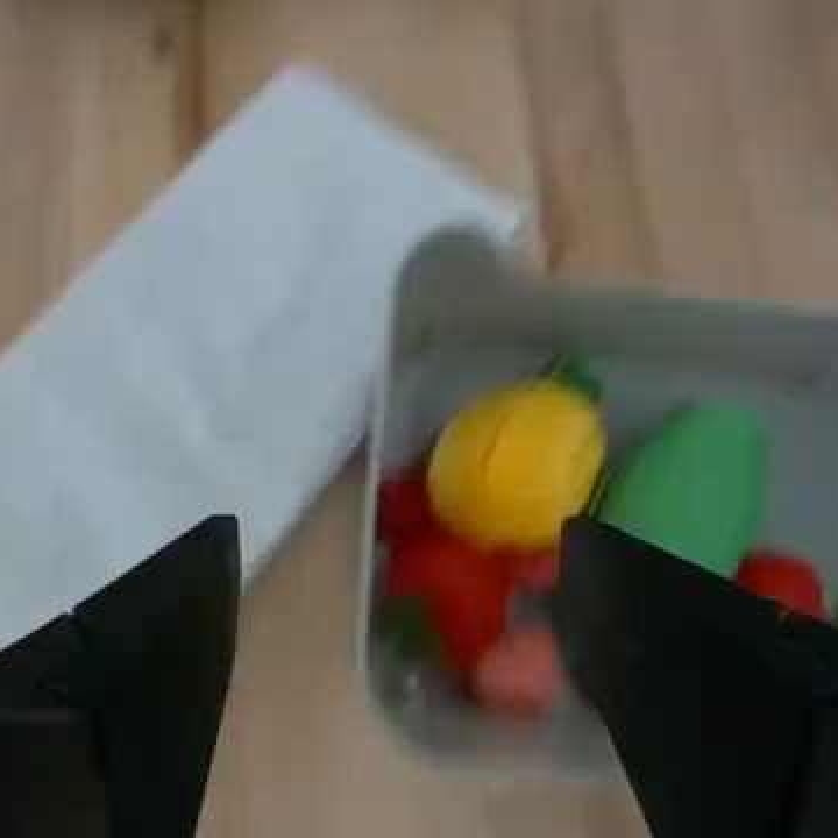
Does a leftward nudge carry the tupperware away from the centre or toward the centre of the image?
Toward the centre.
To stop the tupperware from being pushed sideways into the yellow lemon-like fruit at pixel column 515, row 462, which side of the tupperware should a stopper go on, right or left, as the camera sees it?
Left.
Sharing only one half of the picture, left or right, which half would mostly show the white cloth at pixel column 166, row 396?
Left.
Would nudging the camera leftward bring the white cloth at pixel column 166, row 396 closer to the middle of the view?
Yes.
